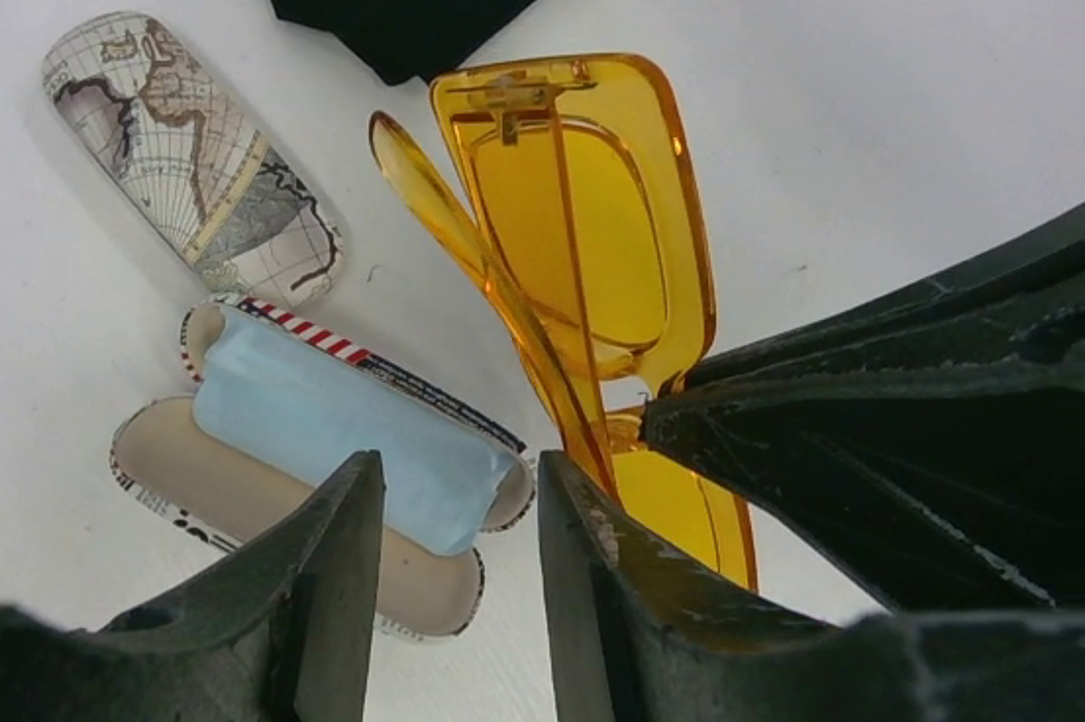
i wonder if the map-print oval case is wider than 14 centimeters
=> No.
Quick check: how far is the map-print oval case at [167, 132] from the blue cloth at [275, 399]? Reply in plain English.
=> roughly 12.0 centimeters
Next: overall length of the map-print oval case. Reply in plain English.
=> Approximately 15.3 centimeters.
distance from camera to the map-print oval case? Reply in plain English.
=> Approximately 31.6 centimeters.
